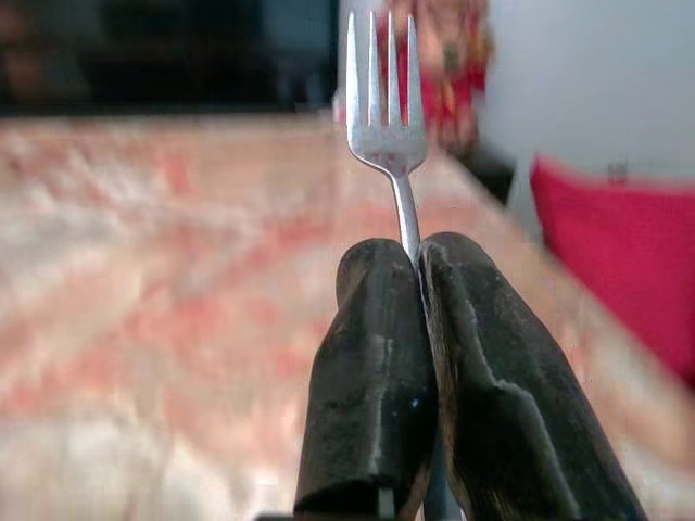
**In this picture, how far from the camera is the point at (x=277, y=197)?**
The point at (x=277, y=197) sits about 50.1 cm away.

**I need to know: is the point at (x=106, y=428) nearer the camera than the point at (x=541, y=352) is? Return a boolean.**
false

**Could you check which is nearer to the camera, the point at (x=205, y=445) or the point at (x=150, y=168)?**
The point at (x=205, y=445) is closest.

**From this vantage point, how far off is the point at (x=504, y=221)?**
Around 50.3 cm.

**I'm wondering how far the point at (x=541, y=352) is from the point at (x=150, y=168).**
I get 58.7 cm.

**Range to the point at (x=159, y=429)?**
Looks like 23.6 cm.

